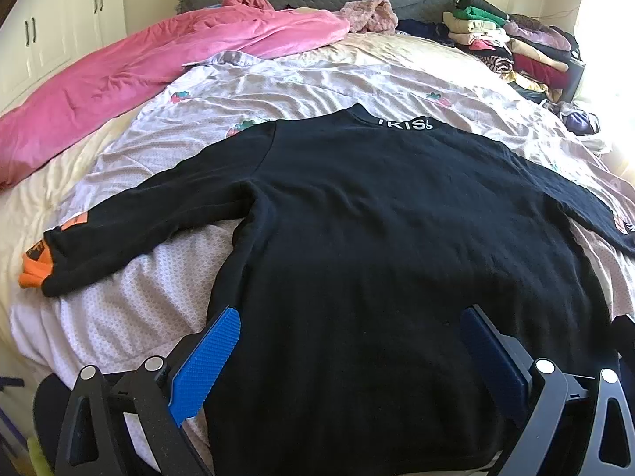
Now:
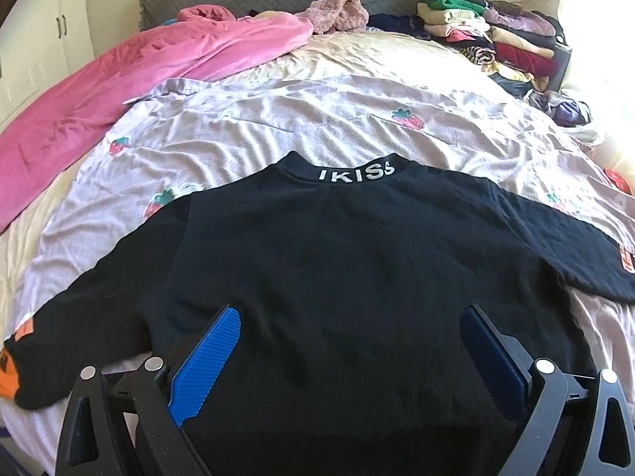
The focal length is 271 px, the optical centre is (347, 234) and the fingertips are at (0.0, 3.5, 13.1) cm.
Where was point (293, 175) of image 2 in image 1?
[359, 118]
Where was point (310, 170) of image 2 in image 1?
[371, 118]
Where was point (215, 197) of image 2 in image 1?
[297, 124]
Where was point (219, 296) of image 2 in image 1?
[306, 184]
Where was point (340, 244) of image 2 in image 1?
[399, 161]
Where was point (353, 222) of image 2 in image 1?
[406, 152]
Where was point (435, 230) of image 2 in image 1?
[466, 166]
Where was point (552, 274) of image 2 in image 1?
[554, 202]
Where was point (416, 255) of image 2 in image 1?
[453, 176]
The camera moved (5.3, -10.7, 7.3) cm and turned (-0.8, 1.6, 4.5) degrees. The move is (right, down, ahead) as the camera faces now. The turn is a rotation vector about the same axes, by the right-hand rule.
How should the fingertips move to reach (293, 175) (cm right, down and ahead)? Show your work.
Match in image 1: (359, 118)
Lens distortion: too large to triangulate
Estimated depth ≈ 29.3 cm
Right of the camera ≈ -6.1 cm
Down from the camera ≈ -6.6 cm
From the fingertips = (right, down, depth) − fingertips = (-6.1, -6.6, 29.3) − (0.0, 3.5, 13.1) = (-6.1, -10.1, 16.2) cm
Between the fingers? no
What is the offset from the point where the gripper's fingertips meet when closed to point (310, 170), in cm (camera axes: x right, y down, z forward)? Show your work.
Match in image 1: (371, 118)
Lens distortion: too large to triangulate
Estimated depth ≈ 30.3 cm
Right of the camera ≈ -4.3 cm
Down from the camera ≈ -7.3 cm
From the fingertips = (right, down, depth) − fingertips = (-4.3, -7.3, 30.3) − (0.0, 3.5, 13.1) = (-4.3, -10.8, 17.2) cm
Between the fingers? no
